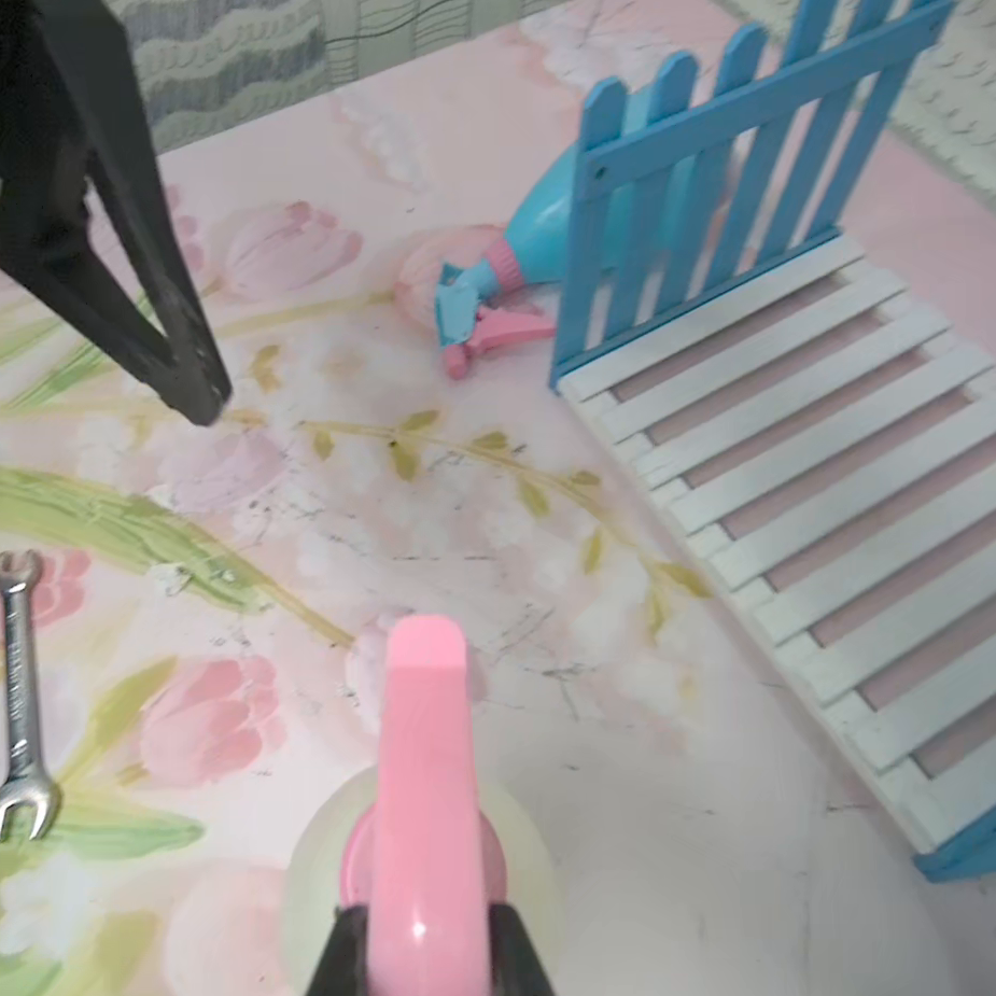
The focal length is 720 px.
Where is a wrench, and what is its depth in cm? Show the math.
Pixel: (16, 571)
Endpoints: (22, 554), (25, 803)
Span in the image = √((25 - 22)² + (803 - 554)²) = 249 px
True span ≈ 13.0 cm
Distance = focal length · true span / span in the image = 720 · 13.0 / 249 = 37.6 cm
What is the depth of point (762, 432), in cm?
39.6
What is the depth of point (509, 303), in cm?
47.4
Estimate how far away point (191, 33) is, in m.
0.574
